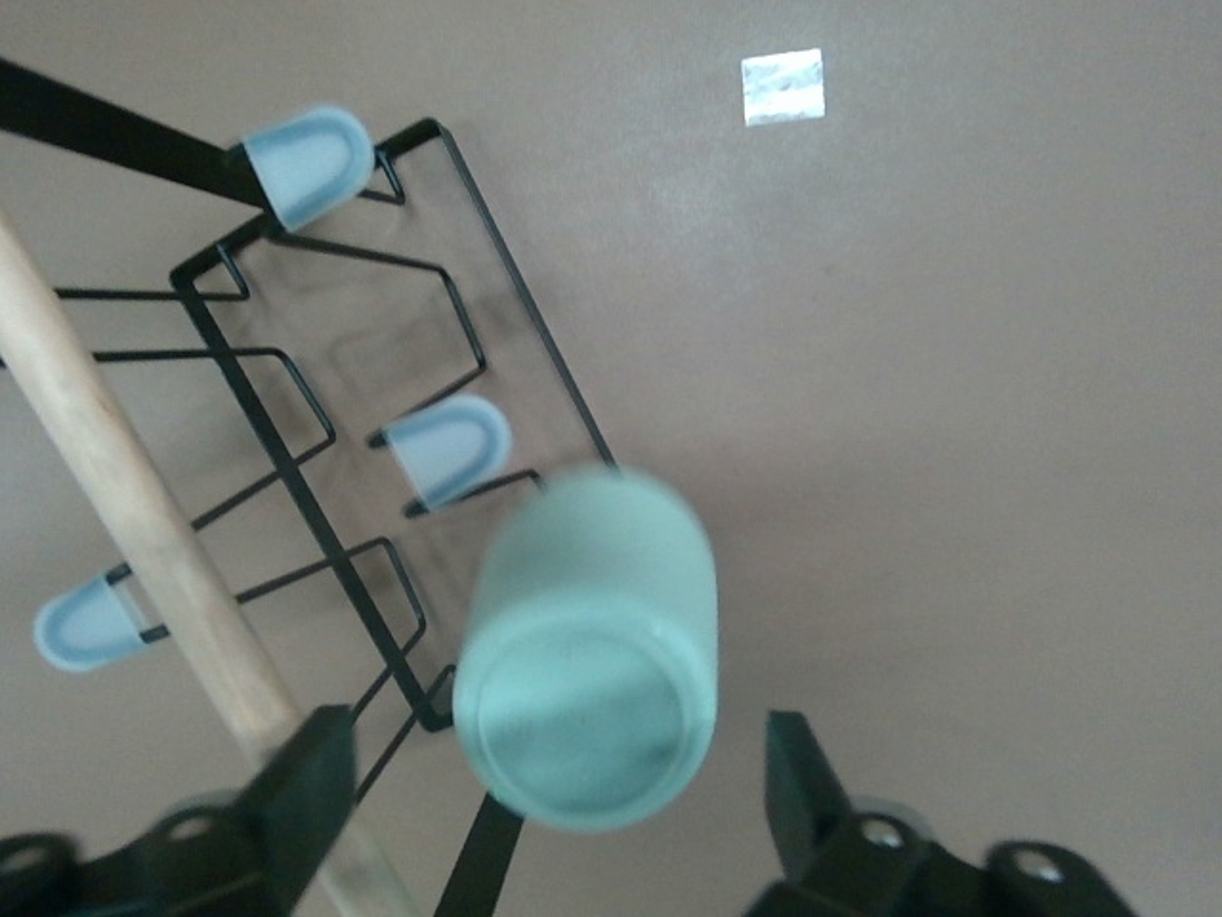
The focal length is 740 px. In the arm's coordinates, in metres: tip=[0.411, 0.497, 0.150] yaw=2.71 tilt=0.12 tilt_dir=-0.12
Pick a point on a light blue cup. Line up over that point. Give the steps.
Light blue cup: at (587, 667)
Going straight down, the gripper lands at: (570, 719)
Offset right in the picture ≈ 0.004 m
Offset up in the picture ≈ 0.013 m
Picture right, in the arm's axes = (cos(yaw), sin(yaw)) = (cos(2.71), sin(2.71)) = (-0.908, 0.418)
Picture up, in the arm's axes = (-sin(yaw), cos(yaw)) = (-0.418, -0.908)
Move = offset right × picture right + offset up × picture up = 0.004 × (-0.908, 0.418) + 0.013 × (-0.418, -0.908) = (-0.009, -0.010) m
Target = tip + move = (0.411, 0.497) + (-0.009, -0.010) = (0.402, 0.487) m
Distance to move = √((-0.009)² + (-0.010)²) = 0.013 m
Lined up before moving (within 0.02 m)? 0.013 < 0.02, so yes
